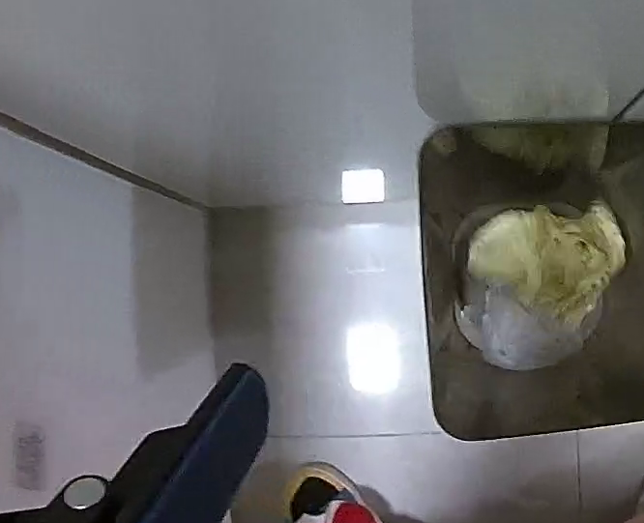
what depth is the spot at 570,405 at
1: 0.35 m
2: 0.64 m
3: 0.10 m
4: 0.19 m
1
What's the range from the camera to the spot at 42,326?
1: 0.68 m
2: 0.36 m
2
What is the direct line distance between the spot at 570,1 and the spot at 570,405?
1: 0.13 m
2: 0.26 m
2
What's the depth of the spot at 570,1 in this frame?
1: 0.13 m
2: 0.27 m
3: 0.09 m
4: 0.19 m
4
